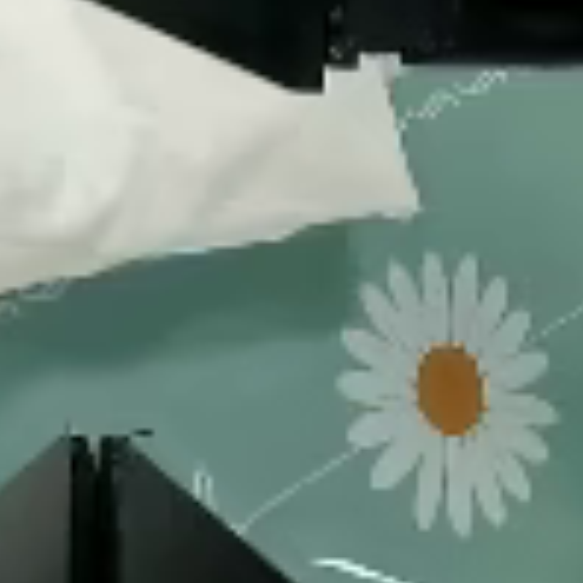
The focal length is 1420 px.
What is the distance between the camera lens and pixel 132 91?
1.757 feet

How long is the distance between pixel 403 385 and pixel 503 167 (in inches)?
4.67

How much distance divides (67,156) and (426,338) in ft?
0.581

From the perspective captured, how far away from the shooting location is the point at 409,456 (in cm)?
58.6

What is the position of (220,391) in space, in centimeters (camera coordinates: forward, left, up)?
(53.7, 2.7, -3.8)

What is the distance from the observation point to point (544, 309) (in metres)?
0.645

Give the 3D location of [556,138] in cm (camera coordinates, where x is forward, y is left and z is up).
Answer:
(66.8, -12.0, 7.0)

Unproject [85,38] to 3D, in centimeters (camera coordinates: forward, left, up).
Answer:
(52.7, 7.7, 9.6)

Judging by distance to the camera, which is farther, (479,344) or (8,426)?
(479,344)

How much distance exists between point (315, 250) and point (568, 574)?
18.3 centimetres

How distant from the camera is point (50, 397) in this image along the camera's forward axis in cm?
49.4

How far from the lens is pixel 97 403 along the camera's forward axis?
0.505m

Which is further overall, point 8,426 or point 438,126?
point 438,126

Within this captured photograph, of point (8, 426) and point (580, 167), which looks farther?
point (580, 167)

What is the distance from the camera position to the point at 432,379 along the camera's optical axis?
23.63 inches

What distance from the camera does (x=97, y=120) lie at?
524 mm

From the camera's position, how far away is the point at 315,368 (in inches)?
22.25

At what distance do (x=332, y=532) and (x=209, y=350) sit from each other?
0.088 m

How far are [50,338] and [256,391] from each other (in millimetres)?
89

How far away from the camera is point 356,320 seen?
58.1 cm

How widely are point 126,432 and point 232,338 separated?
60mm
